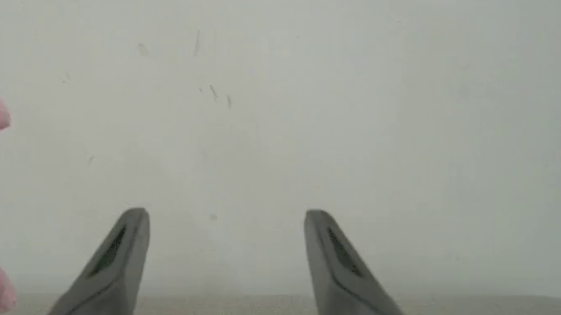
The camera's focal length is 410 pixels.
> depth from camera for the plain white wall at pixel (363, 37)
46.5 cm
> Compute the norm of the vector from the spot at (534, 138) to the spot at (299, 260).
31.5 cm
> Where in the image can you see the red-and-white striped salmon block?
can't see any red-and-white striped salmon block
